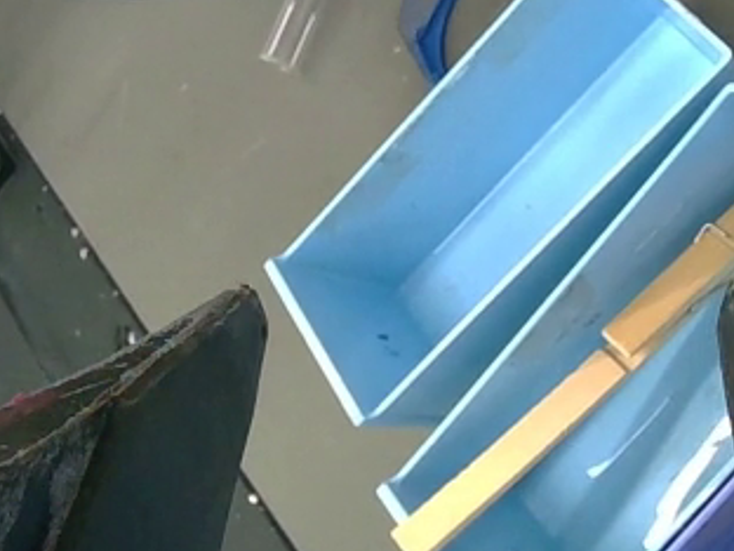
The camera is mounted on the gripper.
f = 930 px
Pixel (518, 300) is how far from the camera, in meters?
0.295 m
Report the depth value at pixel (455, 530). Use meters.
0.276 m
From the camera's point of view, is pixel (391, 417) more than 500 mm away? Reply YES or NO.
NO
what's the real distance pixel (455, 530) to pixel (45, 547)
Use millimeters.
203 mm
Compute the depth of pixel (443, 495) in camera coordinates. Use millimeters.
281 mm
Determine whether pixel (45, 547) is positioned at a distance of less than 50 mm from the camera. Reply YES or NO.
NO
